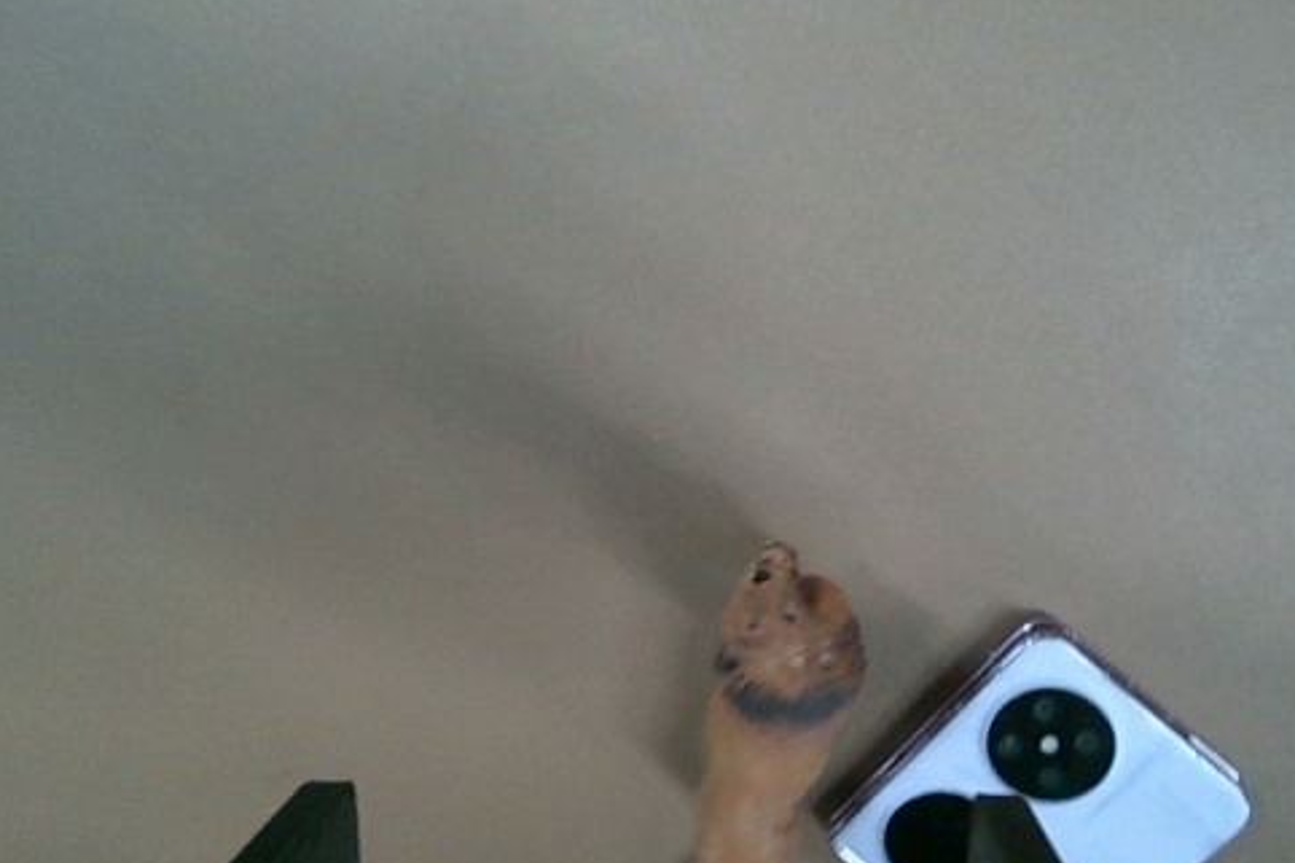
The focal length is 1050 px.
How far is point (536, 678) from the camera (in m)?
0.298
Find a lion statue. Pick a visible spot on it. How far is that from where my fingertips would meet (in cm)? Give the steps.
Where the fingertips would meet: at (665, 857), depth ≈ 16.4 cm
Lion statue: at (780, 735), depth ≈ 22.4 cm
Ahead = object depth - fingertip depth = 22.4 - 16.4 = 6.0 cm
Right of the fingertips ≈ 2.1 cm
Down from the fingertips ≈ -0.4 cm
Total distance = √(ahead² + right² + down²) = √(6.0² + 2.1² + (-0.4)²) = 6.4 cm
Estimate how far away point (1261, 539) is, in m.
0.258
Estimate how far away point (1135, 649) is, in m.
0.268
